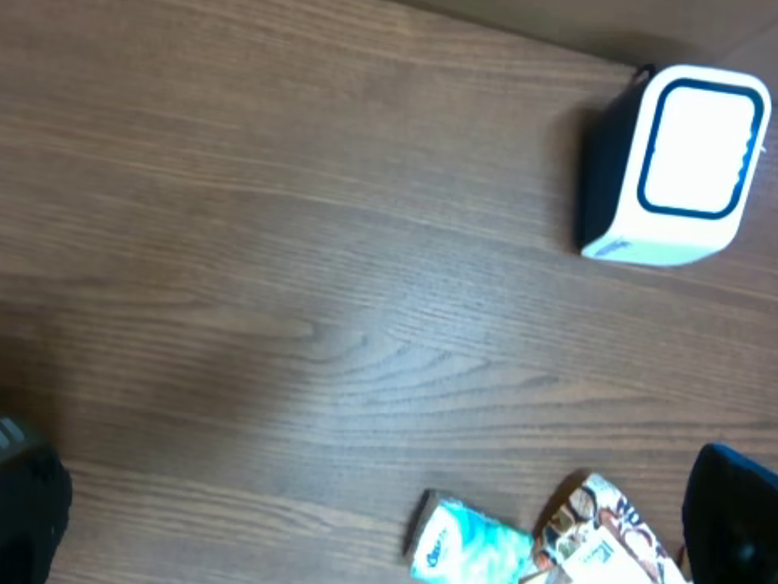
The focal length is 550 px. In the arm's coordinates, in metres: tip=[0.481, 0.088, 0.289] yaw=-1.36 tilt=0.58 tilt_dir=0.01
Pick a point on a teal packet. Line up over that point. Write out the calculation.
Teal packet: pixel (468, 552)
Where the gripper would land: (290, 378)
Gap right in the image ≈ 0.119 m
Gap up in the image ≈ -0.112 m
Image right, in the arm's axes = (cos(yaw), sin(yaw)) = (cos(-1.36), sin(-1.36)) = (0.209, -0.978)
Image up, in the arm's axes = (-sin(yaw), cos(yaw)) = (0.978, 0.209)
Move = gap right · image right + gap up · image up = 0.119 · (0.209, -0.978) + (-0.112) · (0.978, 0.209) = (-0.085, -0.140) m
Goal = tip + move = (0.481, 0.088) + (-0.085, -0.140) = (0.396, -0.052) m
Distance to move = √((-0.085)² + (-0.140)²) = 0.164 m
Lined up before moving (within 0.02 m)? 0.164 ≥ 0.02, so no
